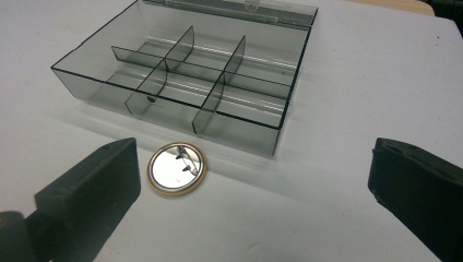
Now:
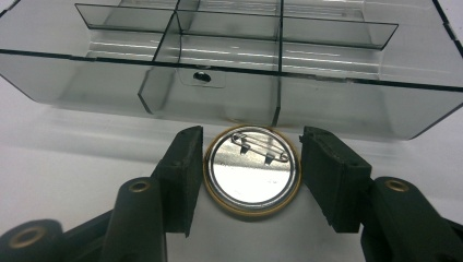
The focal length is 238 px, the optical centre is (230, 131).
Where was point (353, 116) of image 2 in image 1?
[231, 134]
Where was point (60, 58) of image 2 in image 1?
[90, 79]
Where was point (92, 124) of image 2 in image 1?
[102, 116]
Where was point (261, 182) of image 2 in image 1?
[179, 163]
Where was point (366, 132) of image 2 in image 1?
[245, 147]
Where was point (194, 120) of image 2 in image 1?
[157, 124]
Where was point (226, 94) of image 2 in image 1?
[166, 110]
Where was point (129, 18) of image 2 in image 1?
[140, 58]
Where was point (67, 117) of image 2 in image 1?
[90, 109]
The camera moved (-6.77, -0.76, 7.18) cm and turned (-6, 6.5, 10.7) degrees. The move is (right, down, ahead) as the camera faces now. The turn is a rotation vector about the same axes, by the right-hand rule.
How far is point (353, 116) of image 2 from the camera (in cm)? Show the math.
In image 1: (231, 134)
Lens distortion: small
Corrected for the turn = (231, 134) rotated by (6, -6.5, -10.7) degrees = (202, 111)
Disparity in x = 202 - 353 = -151 px
Pixels from centre = 202 - 230 = -28 px
Depth = (focal length * move right - pixels from centre * move ahead) / disparity = (238 * (-6.77) - (-28) * 7.18) / (-151) = (-1611.26 - (-201.04)) / (-151) = -1410.22 / (-151) = 9.3 cm
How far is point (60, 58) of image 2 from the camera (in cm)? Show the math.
In image 1: (90, 79)
Lens distortion: small
Corrected for the turn = (90, 79) rotated by (6, -6.5, -10.7) degrees = (36, 80)
Disparity in x = 36 - 60 = -24 px
Pixels from centre = 36 - 230 = -194 px
Depth = (focal length * move right - pixels from centre * move ahead) / disparity = (238 * (-6.77) - (-194) * 7.18) / (-24) = (-1611.26 - (-1392.92)) / (-24) = -218.34 / (-24) = 9.1 cm
